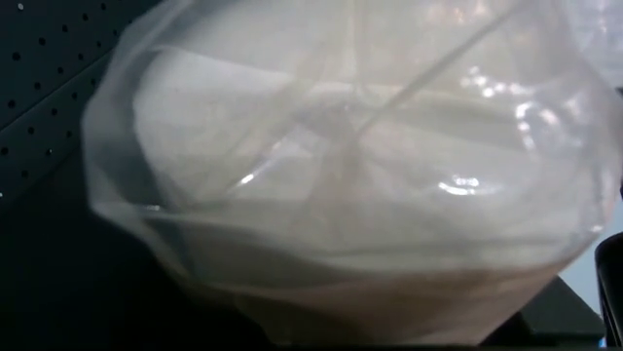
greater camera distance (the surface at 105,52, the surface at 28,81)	the surface at 105,52
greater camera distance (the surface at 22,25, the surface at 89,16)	the surface at 89,16
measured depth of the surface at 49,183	10.8 inches
